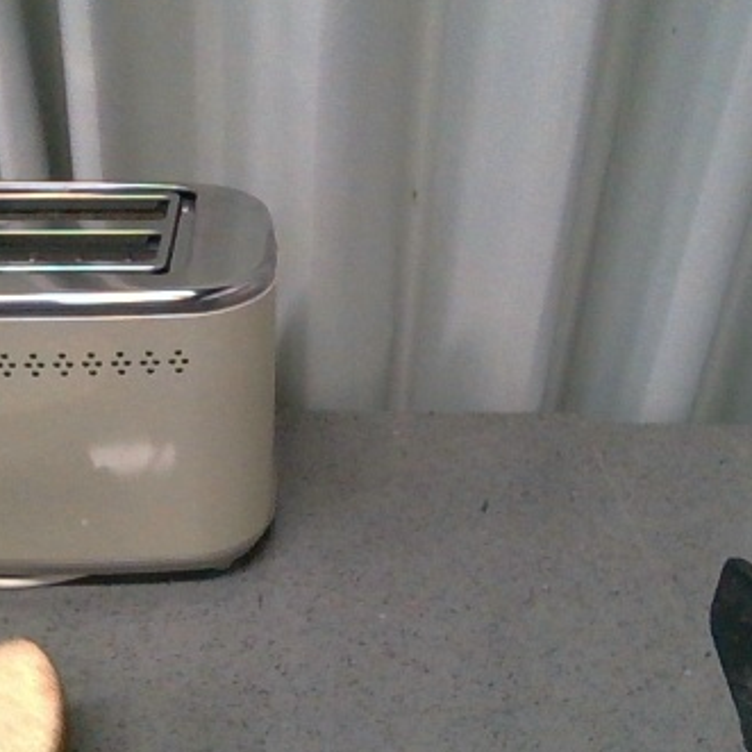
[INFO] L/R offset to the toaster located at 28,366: left: 11.2 cm
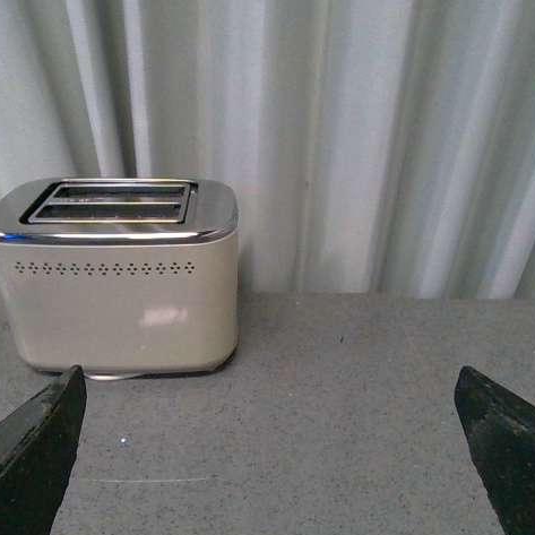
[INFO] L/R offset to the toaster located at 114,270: left: 11.2 cm
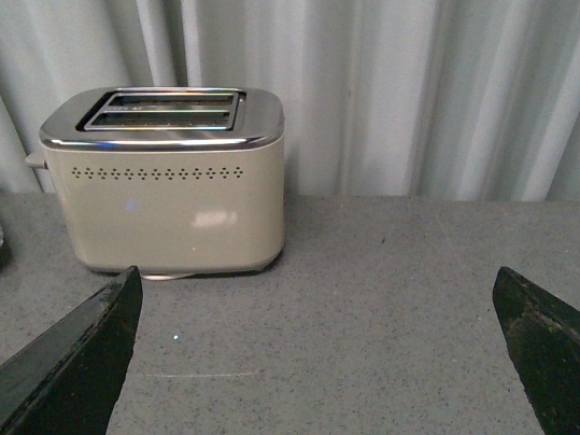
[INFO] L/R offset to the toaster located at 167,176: left: 11.4 cm
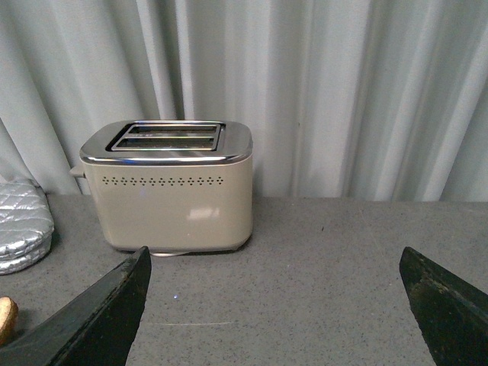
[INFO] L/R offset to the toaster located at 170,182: left: 11.2 cm
